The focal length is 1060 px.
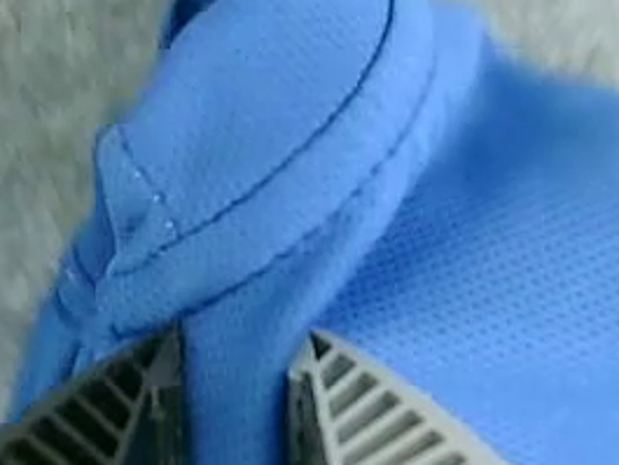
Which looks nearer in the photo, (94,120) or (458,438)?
(458,438)

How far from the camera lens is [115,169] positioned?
13.6 cm

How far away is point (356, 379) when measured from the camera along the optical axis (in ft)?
0.395

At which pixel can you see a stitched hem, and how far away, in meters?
(281, 167), 0.132 meters

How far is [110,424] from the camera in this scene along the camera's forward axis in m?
0.115

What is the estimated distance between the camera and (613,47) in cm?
15.9

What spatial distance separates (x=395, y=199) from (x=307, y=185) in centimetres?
1.3

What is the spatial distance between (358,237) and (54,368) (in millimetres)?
48

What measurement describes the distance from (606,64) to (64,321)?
87 millimetres

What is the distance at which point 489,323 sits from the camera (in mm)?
140

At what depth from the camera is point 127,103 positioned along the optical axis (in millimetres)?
154

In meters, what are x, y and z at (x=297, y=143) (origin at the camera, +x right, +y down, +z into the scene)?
(-0.001, -0.011, 0.132)

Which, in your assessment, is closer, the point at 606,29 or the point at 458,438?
the point at 458,438

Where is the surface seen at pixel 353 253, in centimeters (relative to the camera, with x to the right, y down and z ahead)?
(0.6, 0.3, 13.5)

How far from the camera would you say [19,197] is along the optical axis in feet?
0.501

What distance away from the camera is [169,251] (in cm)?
13.5

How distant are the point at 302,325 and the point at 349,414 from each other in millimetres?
22
